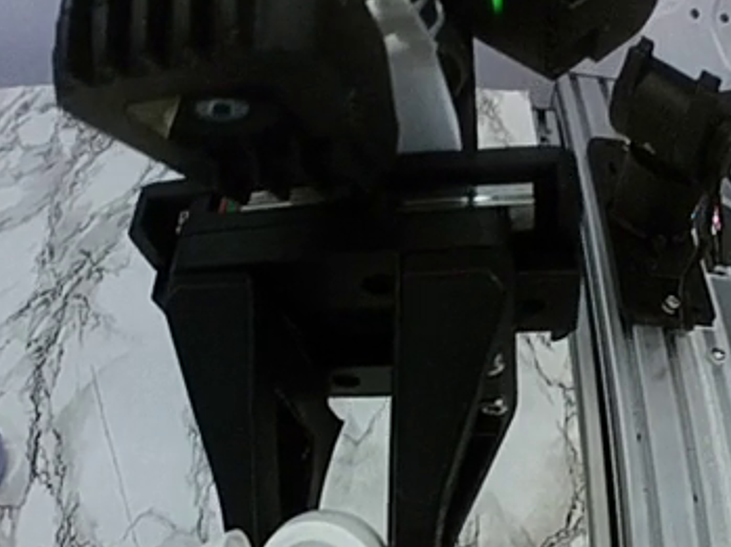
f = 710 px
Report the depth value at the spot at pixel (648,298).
44.3cm
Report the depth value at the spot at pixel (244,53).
7.1cm
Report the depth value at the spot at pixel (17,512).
34.4cm
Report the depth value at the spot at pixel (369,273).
14.1cm
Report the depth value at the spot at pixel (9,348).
42.1cm
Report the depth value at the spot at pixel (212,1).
7.0cm
